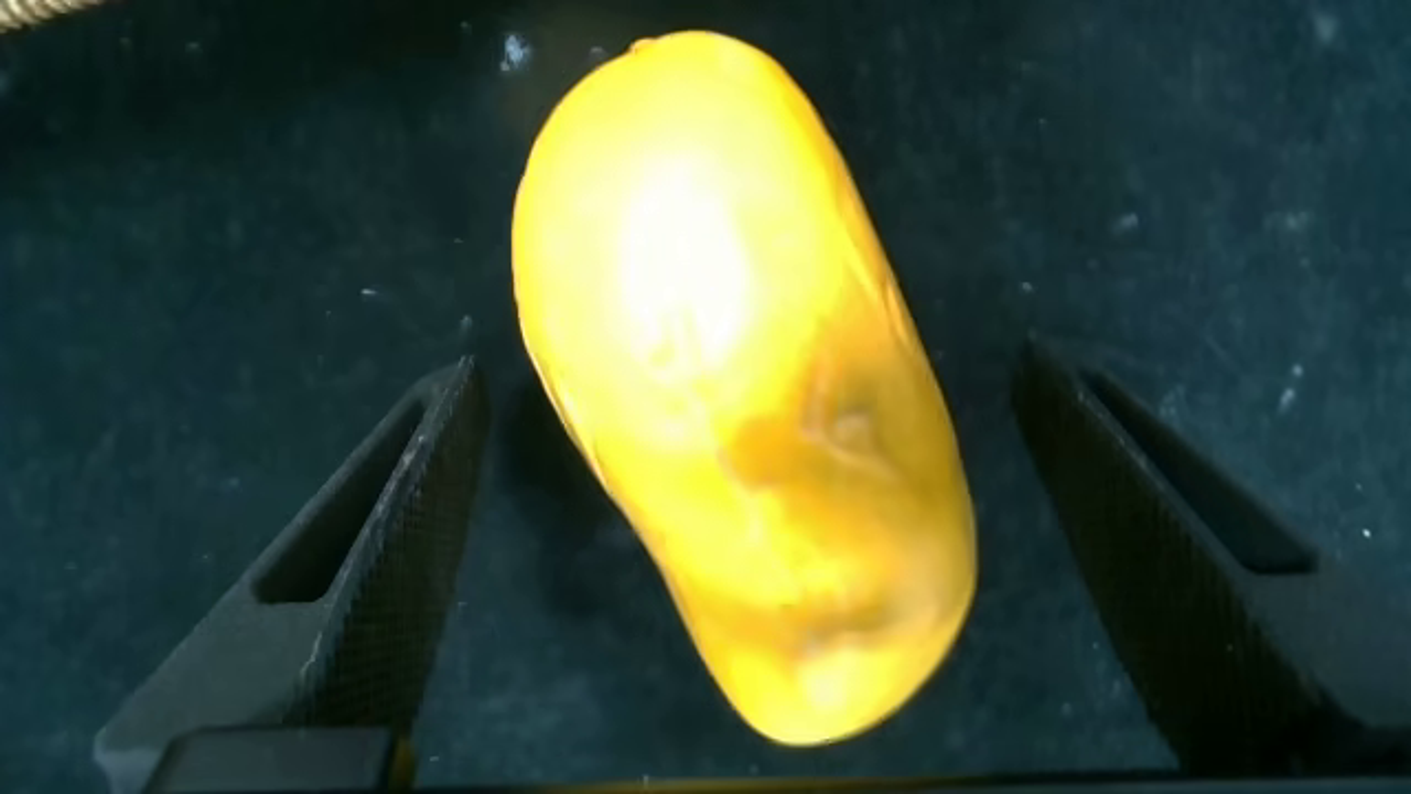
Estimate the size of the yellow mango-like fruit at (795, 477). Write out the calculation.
Real span ≈ 10.1 cm
Edges: (593, 72), (906, 700)
Span in pixels = √((906 − 593)² + (700 − 72)²) = 702 px
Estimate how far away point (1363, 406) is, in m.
0.156
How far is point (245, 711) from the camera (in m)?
0.062
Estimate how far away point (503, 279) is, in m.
0.134
